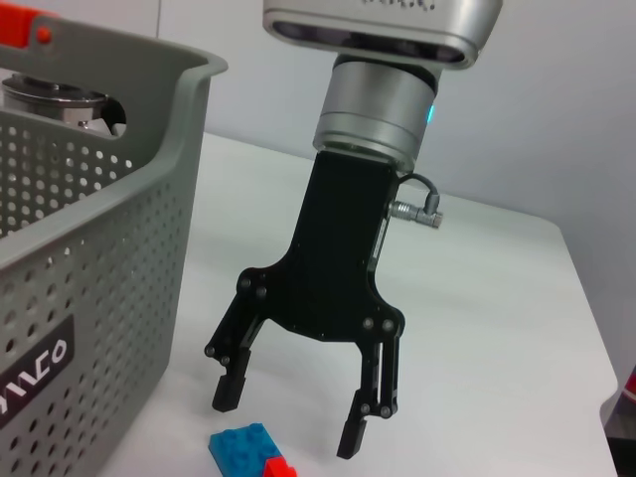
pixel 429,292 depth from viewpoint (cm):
55.4
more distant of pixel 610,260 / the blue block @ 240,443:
pixel 610,260
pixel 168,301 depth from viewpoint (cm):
33.1
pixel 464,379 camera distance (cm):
43.9
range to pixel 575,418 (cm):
42.3
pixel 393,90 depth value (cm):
28.6
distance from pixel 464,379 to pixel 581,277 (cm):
48.8
